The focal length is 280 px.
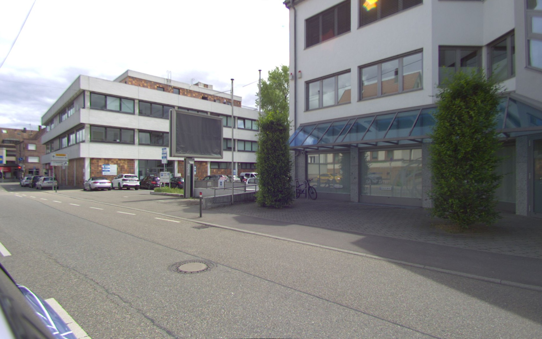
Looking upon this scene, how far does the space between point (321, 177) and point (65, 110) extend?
138 ft

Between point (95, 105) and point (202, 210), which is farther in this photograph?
point (95, 105)

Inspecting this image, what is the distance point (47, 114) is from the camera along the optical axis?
48.8 meters

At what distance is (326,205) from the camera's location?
11798mm

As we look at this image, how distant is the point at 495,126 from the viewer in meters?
6.92

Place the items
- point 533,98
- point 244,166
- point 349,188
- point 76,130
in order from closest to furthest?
point 533,98, point 349,188, point 76,130, point 244,166

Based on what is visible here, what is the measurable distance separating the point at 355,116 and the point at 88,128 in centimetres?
3044

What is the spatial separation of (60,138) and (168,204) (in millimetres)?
39479

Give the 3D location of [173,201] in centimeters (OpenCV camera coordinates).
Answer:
(-542, 186, 1641)

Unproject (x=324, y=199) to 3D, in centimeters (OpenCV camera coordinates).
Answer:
(281, 148, 1374)

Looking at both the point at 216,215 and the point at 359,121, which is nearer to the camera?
the point at 216,215

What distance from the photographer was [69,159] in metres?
29.4

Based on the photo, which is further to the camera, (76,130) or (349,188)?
(76,130)

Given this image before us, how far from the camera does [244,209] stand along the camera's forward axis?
37.7 ft

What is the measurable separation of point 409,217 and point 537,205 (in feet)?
11.5

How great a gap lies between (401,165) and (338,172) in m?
2.92

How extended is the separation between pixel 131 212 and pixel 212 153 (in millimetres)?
7921

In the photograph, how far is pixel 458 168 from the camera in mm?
7100

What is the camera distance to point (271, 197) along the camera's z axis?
11.3m

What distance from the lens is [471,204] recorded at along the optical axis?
696cm

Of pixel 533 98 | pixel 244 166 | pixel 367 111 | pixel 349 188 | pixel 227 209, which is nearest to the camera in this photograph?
pixel 533 98

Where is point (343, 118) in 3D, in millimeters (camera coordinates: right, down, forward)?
(3591, -2277, 13207)

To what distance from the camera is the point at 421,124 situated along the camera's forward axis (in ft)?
35.3
